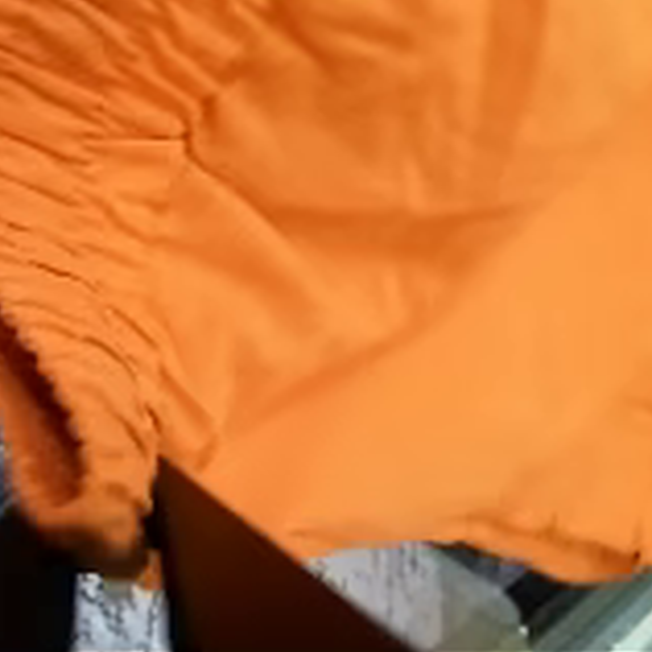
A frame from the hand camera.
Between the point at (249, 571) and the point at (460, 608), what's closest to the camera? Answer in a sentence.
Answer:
Of the point at (249, 571) and the point at (460, 608), nearest the camera position is the point at (249, 571).
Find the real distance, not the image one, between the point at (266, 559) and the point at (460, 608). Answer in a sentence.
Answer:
Taking depth into account, the point at (266, 559) and the point at (460, 608) are 37.9 cm apart.
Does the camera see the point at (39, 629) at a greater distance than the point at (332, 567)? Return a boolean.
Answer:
False
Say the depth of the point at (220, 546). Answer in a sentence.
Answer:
The z-distance from the camera to the point at (220, 546) is 12.5 cm.
